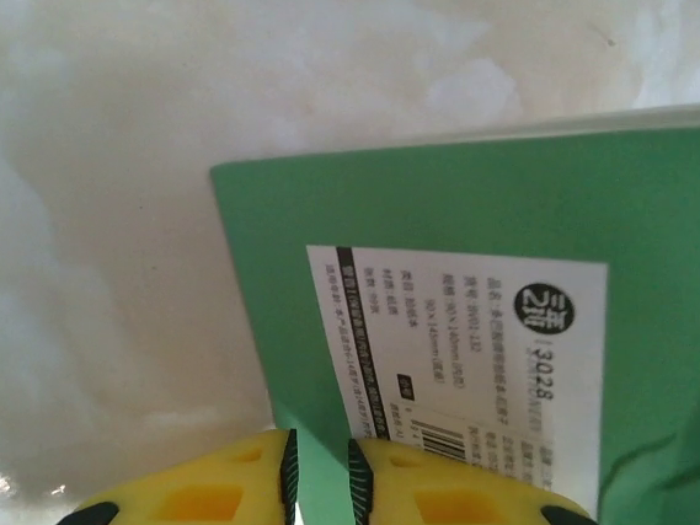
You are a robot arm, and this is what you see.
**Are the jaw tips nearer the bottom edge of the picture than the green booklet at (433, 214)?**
yes

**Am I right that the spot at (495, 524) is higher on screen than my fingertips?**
no

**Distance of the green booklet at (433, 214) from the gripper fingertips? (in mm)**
54

